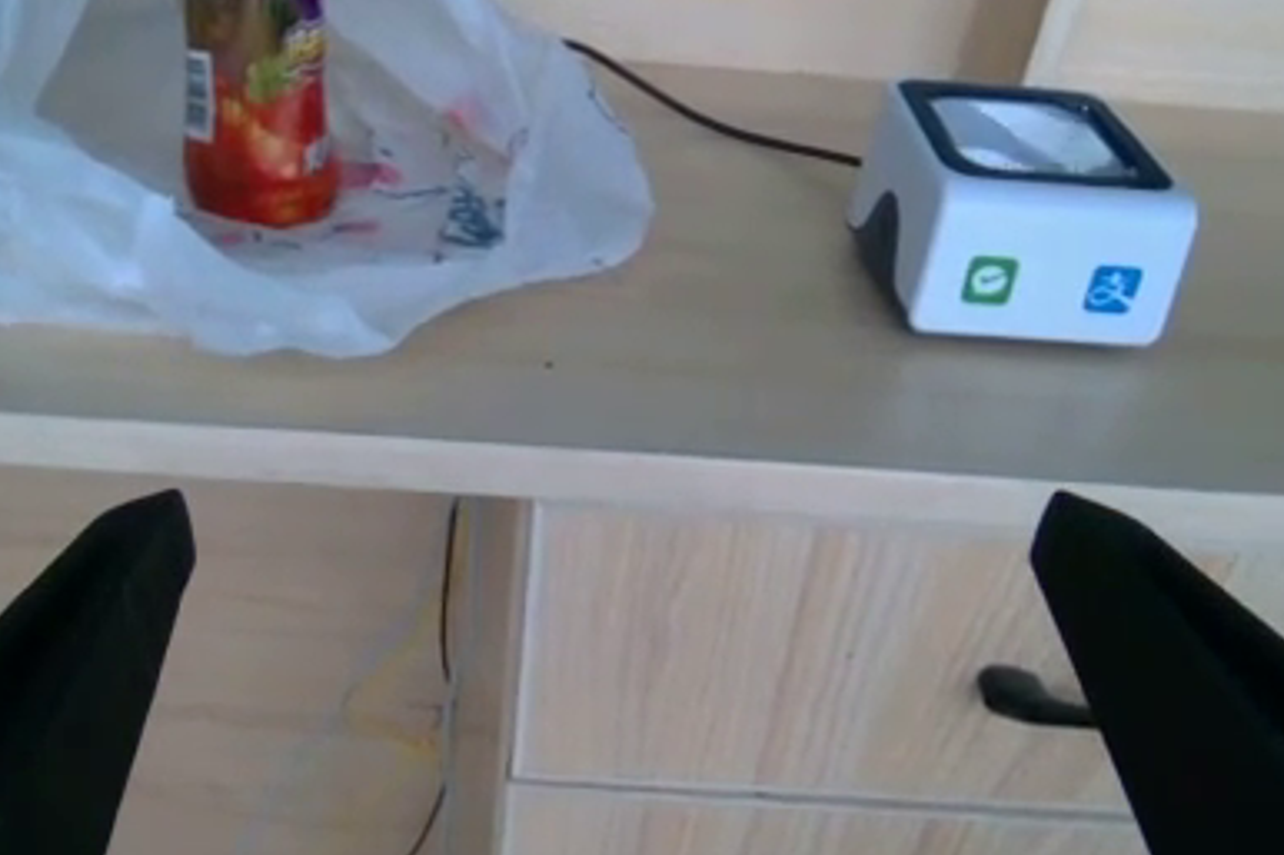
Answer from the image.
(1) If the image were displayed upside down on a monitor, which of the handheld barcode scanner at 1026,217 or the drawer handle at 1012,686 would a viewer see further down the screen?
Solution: the handheld barcode scanner
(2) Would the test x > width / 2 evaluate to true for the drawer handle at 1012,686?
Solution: yes
